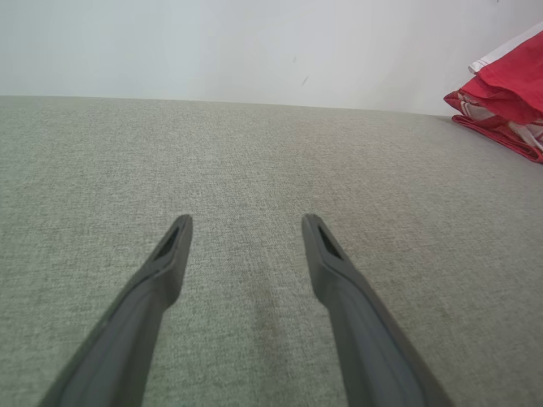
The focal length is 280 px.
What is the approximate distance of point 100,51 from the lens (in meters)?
0.379

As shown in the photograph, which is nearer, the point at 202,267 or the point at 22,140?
the point at 202,267

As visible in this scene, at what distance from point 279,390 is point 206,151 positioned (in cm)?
16.1

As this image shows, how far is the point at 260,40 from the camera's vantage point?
44.6cm

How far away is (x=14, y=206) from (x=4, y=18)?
0.390 metres

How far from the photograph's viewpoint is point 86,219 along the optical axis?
13.6 centimetres

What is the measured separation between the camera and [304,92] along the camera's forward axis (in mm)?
529

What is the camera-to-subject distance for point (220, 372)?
101mm

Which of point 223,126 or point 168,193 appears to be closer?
point 168,193

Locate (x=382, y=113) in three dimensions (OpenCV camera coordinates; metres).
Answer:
(0.154, -0.126, 0.399)

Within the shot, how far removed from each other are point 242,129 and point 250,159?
0.196 feet

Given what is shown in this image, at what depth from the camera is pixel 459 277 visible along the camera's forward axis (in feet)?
0.530

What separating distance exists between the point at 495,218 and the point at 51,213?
0.292 meters

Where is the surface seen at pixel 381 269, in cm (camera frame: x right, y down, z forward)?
(5.8, 3.5, 15.2)

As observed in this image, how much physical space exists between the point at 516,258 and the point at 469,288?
5.6 cm

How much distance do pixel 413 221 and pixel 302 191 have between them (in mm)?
74

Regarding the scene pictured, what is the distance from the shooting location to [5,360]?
8.6 cm

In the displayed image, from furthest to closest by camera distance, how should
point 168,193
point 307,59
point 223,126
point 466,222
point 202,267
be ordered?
1. point 307,59
2. point 223,126
3. point 466,222
4. point 168,193
5. point 202,267

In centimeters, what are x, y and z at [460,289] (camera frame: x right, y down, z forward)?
(10.1, 4.6, 15.6)

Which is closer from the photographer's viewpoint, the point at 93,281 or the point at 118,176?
the point at 93,281

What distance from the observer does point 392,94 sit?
1.942 feet

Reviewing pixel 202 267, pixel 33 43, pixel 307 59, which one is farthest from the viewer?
pixel 307 59

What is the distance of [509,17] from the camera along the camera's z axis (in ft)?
1.851
